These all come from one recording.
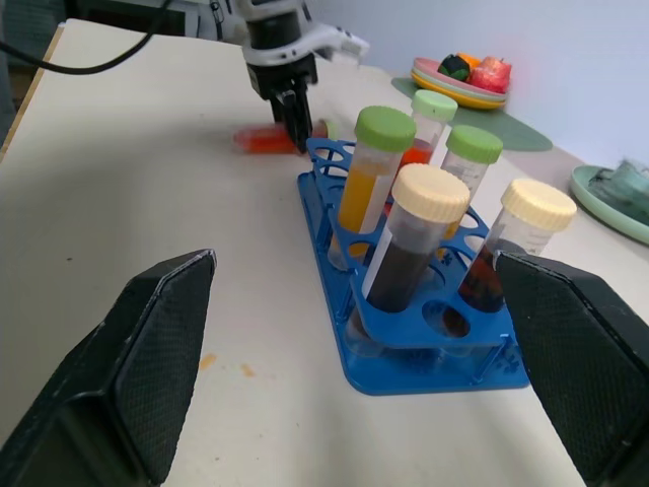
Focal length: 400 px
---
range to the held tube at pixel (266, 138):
0.415 m
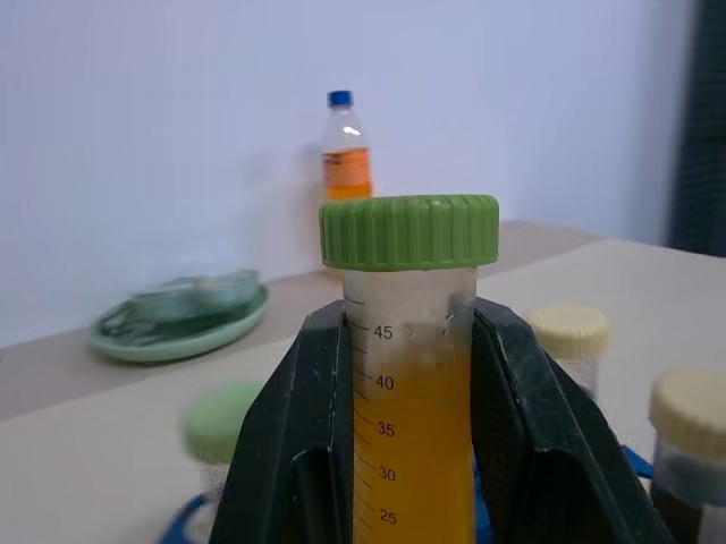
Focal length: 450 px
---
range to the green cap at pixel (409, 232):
0.073 m
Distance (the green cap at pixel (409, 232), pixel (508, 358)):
0.026 m
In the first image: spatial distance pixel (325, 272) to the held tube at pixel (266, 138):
0.193 m
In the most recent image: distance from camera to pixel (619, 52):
0.871 m
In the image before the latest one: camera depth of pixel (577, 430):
0.069 m
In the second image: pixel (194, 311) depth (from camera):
0.466 m
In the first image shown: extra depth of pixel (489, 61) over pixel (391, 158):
0.554 m
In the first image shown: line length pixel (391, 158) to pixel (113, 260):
0.186 m
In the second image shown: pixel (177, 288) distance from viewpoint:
0.480 m
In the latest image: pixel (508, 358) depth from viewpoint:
0.070 m
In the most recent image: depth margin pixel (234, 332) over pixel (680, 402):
0.341 m
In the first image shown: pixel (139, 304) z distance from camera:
0.068 m
